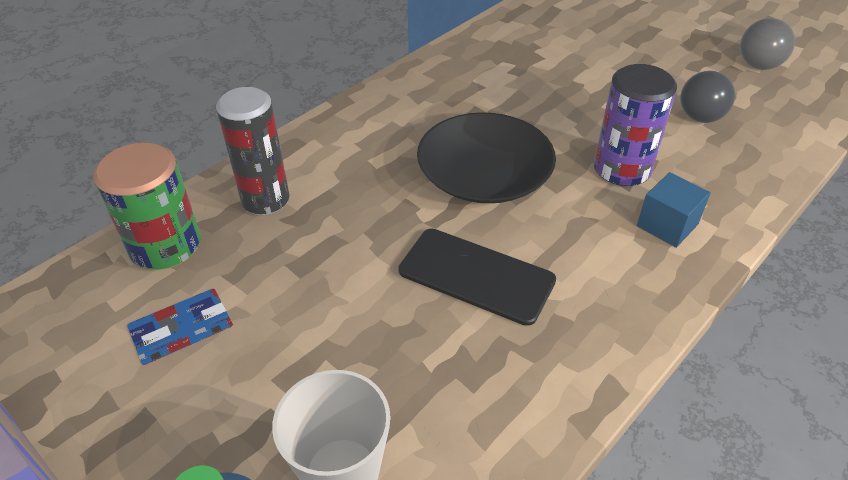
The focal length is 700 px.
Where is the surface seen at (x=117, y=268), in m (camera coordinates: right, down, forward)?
(-0.310, 0.029, 0.711)

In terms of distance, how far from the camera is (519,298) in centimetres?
67.1

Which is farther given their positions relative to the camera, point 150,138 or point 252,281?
point 150,138

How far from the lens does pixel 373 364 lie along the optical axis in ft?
2.07

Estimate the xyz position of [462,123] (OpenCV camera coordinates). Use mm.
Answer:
(46, -139, 837)

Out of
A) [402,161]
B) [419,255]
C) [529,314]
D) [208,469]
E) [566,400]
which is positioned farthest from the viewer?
[402,161]

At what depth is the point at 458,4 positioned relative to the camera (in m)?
2.23

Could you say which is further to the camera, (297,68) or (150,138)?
(297,68)

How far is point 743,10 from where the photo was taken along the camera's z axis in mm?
1069

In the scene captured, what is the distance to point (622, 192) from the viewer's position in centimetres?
78.6

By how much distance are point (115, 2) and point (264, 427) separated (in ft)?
9.68

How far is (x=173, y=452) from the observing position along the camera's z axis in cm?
57.2

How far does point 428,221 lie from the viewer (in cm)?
75.6

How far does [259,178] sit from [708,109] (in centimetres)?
52.8

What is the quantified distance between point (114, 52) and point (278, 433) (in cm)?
264.6

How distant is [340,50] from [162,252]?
86.04 inches

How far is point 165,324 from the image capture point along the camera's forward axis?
0.66 metres
